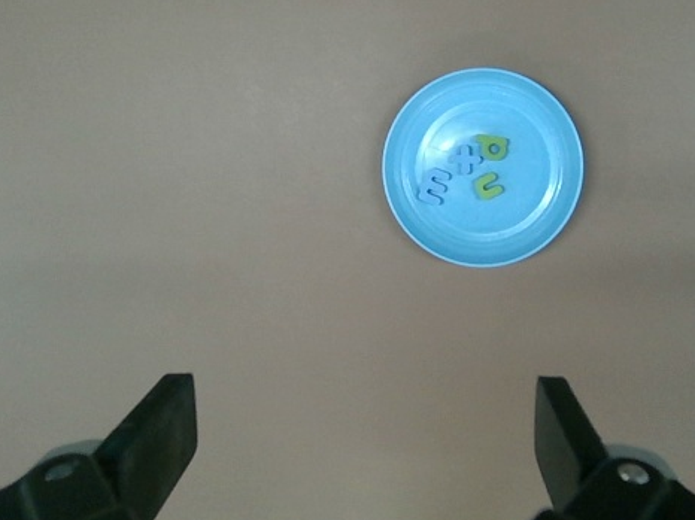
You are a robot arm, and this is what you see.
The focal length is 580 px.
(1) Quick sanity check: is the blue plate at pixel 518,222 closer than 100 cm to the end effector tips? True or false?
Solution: true
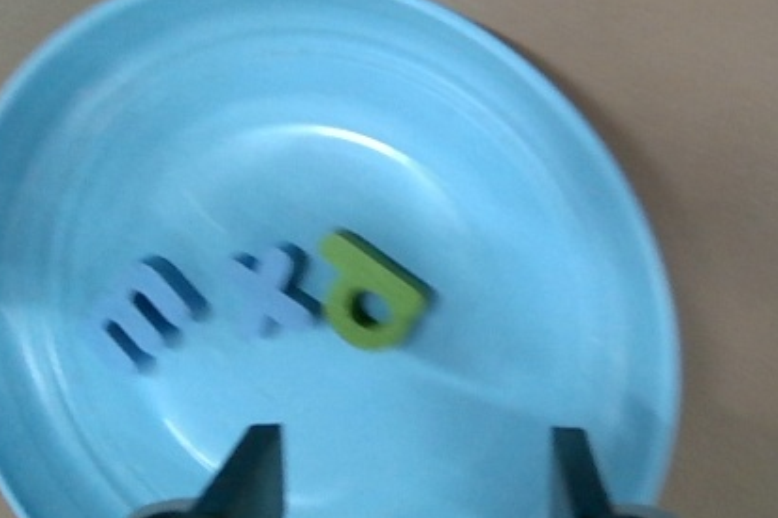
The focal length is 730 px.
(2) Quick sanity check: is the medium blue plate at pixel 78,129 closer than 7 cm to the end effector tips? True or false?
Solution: false
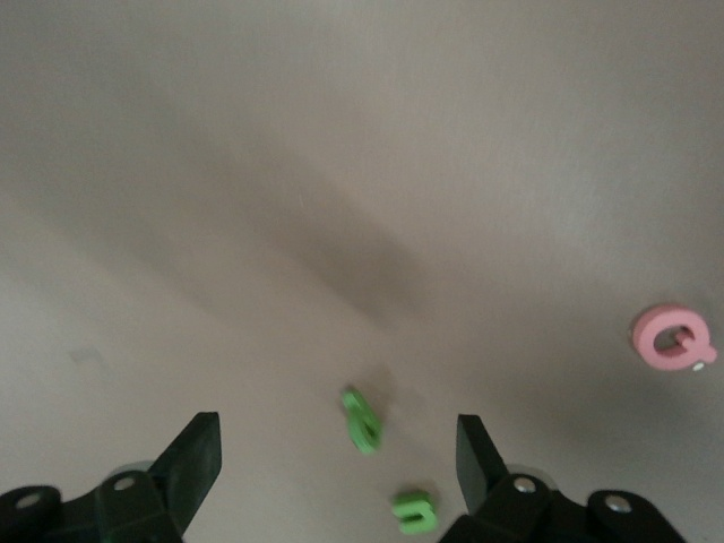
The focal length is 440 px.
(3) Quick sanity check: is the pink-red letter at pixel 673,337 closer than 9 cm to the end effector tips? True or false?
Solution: false
